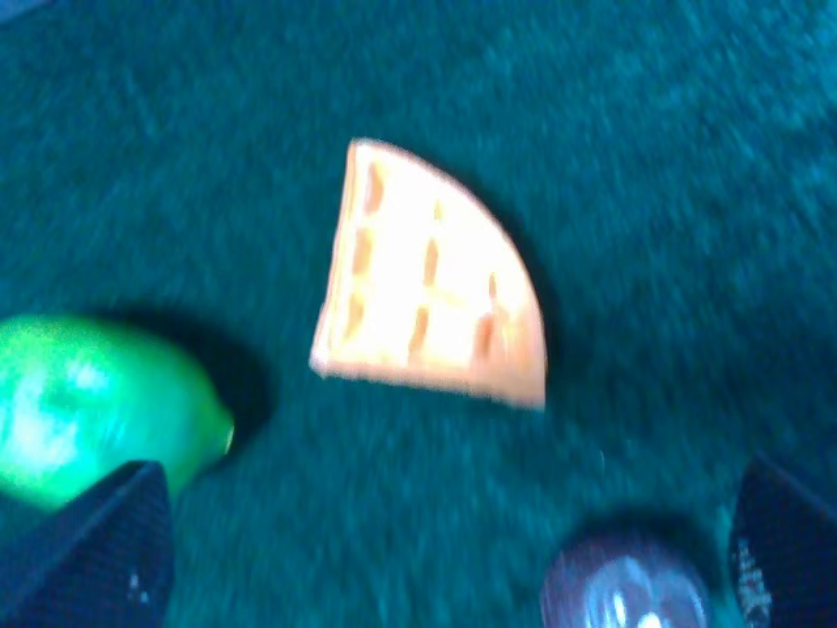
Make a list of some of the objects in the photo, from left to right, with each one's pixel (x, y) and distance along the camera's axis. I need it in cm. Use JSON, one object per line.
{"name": "green plastic lime", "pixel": [81, 399], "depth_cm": 23.7}
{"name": "toy waffle wedge", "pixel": [427, 288], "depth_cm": 28.4}
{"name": "purple plastic toy", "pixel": [608, 581], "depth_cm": 26.7}

